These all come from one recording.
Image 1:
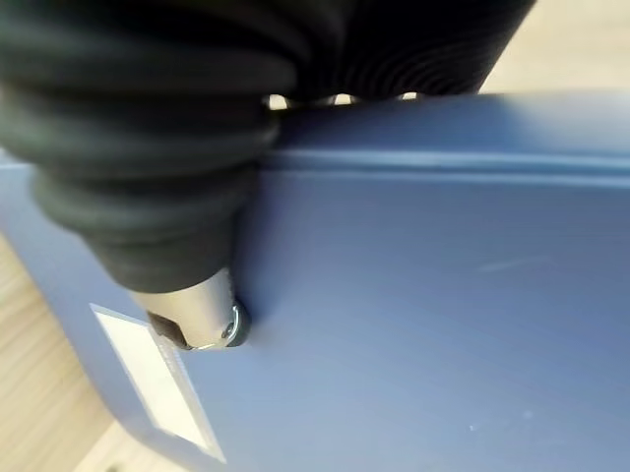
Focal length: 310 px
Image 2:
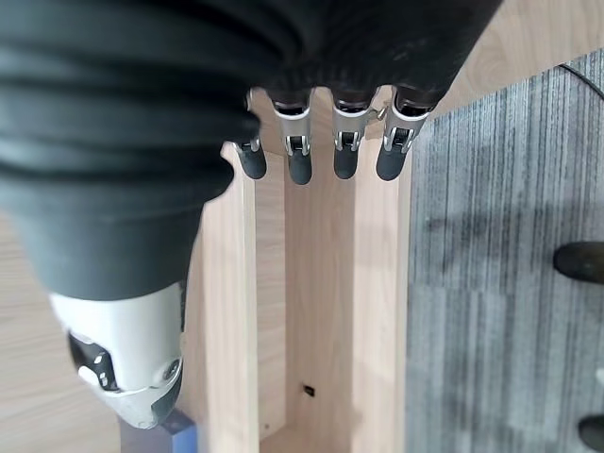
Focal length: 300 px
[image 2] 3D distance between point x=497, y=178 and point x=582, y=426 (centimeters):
45
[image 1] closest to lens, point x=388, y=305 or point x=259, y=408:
point x=388, y=305
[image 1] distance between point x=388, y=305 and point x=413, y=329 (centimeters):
1
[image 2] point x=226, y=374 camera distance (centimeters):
38
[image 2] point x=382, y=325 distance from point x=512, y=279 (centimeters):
27
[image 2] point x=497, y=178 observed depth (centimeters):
57
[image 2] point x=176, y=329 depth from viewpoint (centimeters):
7
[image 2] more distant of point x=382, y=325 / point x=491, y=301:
point x=382, y=325
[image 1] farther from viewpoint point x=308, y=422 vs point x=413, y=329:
point x=308, y=422
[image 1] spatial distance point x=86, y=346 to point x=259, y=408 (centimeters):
12
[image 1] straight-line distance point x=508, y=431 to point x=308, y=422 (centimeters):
7
